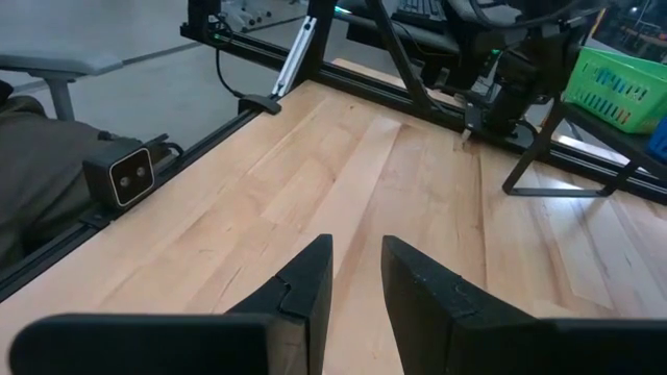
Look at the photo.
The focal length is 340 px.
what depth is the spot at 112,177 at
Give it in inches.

Around 10.9 inches.

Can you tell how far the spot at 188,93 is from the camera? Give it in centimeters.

Around 218.9 centimeters.

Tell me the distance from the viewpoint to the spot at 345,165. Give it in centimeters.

Around 44.3 centimeters.

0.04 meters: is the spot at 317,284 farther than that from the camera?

Yes.

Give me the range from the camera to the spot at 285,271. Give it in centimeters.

Around 7.7 centimeters.

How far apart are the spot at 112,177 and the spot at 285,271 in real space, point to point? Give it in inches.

Around 10.3 inches.

